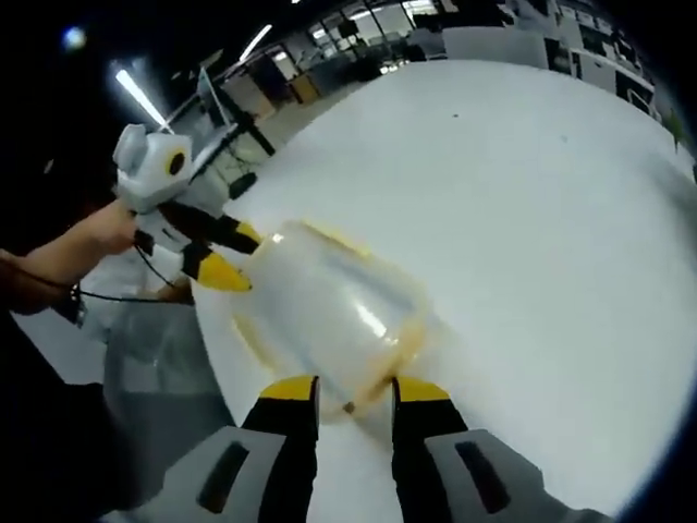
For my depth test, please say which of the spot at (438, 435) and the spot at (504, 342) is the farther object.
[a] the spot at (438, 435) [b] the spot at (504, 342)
b
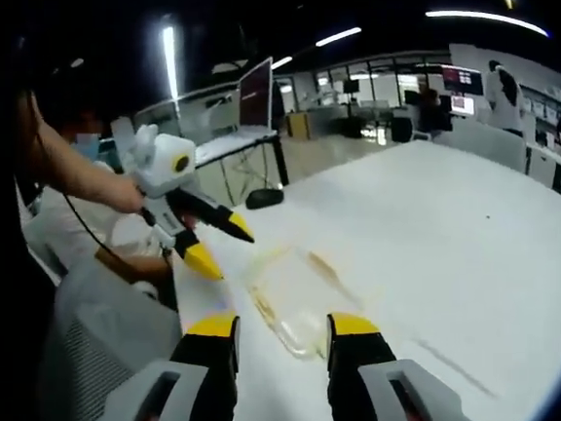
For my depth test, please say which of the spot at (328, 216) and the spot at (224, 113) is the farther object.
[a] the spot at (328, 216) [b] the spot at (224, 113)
b
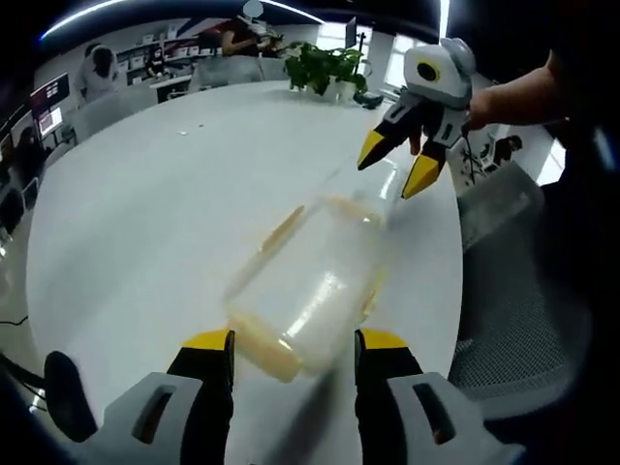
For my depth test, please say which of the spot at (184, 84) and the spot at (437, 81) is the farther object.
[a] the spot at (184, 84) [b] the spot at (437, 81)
a
